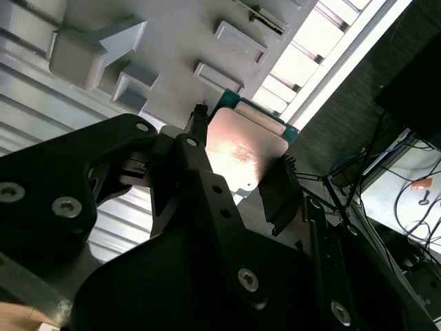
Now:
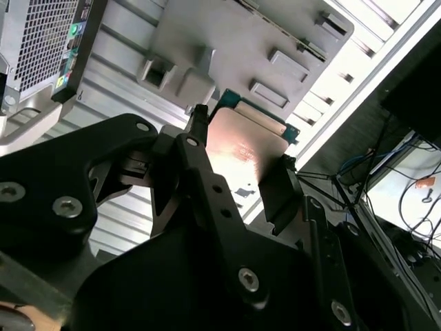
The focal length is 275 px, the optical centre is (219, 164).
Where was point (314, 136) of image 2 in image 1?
hidden
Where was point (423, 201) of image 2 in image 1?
[420, 203]
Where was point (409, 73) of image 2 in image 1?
[405, 67]
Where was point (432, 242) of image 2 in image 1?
[429, 246]
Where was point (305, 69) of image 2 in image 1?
[261, 47]
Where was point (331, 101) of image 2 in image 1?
[299, 88]
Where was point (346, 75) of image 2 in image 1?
[316, 56]
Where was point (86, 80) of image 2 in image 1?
out of view
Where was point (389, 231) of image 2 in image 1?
[384, 234]
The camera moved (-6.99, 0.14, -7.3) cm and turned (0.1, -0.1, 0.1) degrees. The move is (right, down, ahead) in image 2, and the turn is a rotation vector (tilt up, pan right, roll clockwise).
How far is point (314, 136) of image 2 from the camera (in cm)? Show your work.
Same point in image 1: hidden, so can't triangulate
Estimated depth ≈ 43.2 cm
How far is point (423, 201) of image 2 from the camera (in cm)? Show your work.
Same point in image 1: (420, 203)
Lens distortion: small
Without the rotation = (420, 203) rotated by (-0.1, 0.1, -0.1) degrees = (421, 203)
Disparity in x = 421 − 423 = -2 px, too small to triangulate
Estimated depth ≈ 142.8 cm
